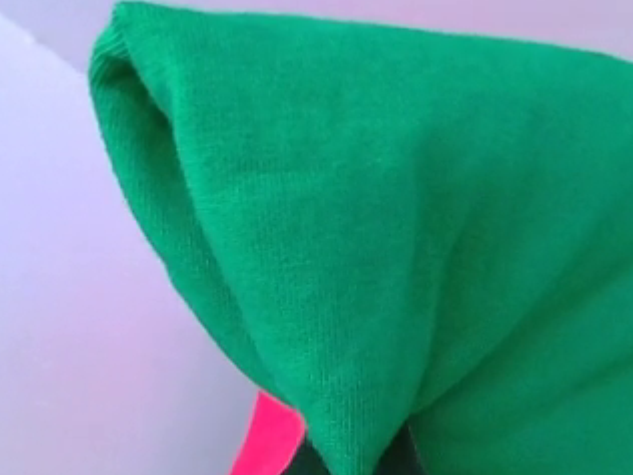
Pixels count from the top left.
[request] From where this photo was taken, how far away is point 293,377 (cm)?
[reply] 10.5
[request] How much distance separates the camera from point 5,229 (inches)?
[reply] 19.1
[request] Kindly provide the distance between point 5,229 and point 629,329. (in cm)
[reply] 41.8
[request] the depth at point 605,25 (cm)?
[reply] 42.1
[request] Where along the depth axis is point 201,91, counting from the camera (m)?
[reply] 0.110
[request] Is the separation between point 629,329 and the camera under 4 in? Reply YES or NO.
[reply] NO
